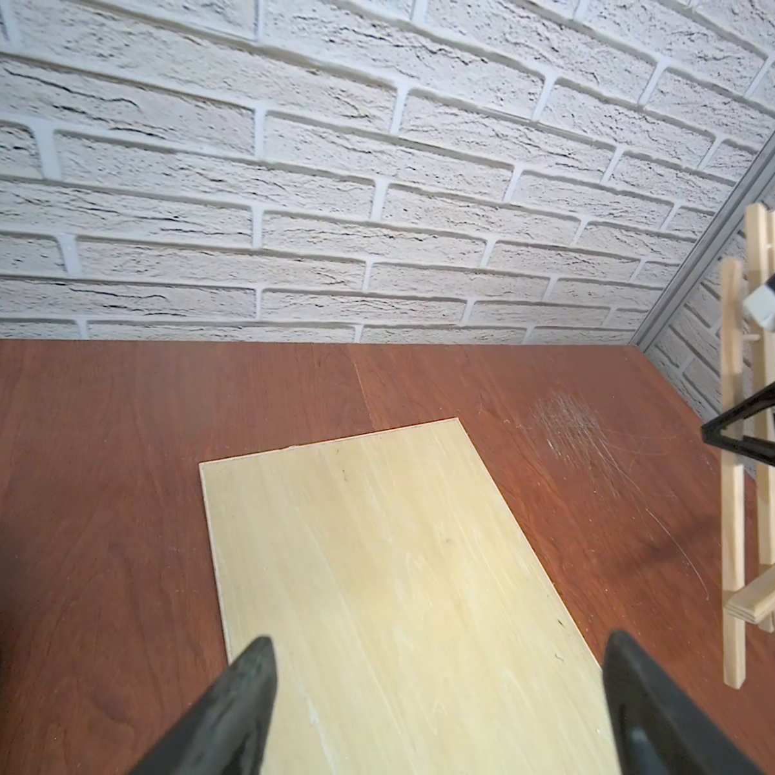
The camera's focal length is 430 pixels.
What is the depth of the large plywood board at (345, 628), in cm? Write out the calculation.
Real size: about 30.1 cm
Edge pixels: (227, 650), (555, 592)
Size in the image = sqrt((555 - 227)^2 + (650 - 592)^2) = 333 px
Distance from the camera = focal length * real size / size in the image = 430 * 30.1 / 333 = 38.9 cm
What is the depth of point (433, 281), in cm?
62.0
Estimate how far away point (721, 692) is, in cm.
43.1
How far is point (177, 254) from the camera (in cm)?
47.4
